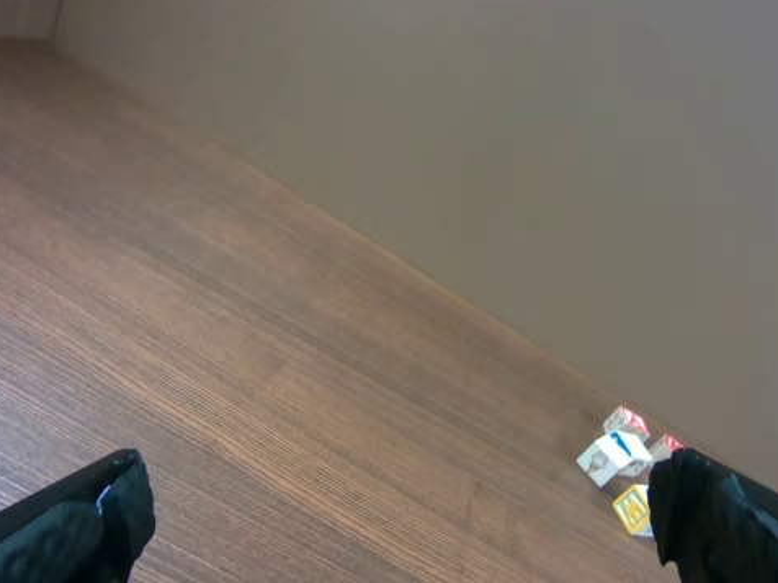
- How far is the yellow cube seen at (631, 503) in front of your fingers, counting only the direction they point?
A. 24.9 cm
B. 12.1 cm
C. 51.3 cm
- A.
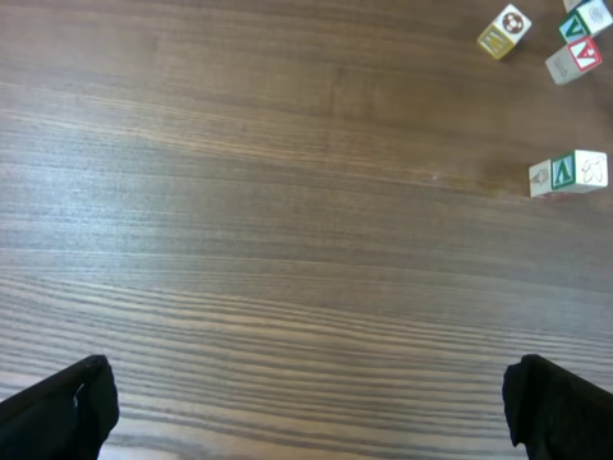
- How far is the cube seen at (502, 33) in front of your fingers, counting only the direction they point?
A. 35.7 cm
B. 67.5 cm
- A.
